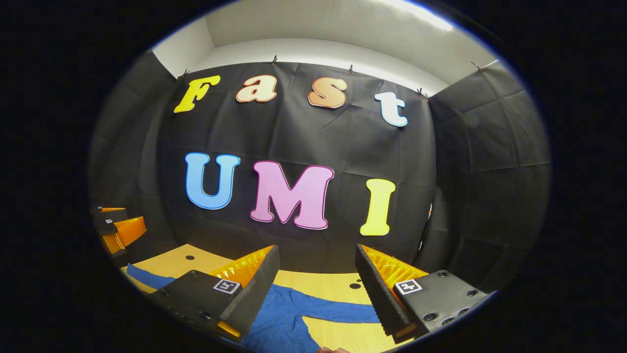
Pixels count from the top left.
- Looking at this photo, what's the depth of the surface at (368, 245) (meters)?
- 0.706 m.
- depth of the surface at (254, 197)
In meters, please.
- 0.676 m.
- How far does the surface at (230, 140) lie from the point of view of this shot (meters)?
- 0.673 m.
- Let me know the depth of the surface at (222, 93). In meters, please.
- 0.664 m.
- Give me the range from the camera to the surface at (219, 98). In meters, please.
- 0.662 m.
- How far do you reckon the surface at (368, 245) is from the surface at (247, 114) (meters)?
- 0.980 m.
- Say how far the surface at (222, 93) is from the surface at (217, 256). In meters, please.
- 1.065 m.
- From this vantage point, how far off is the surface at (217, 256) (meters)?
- 0.652 m.
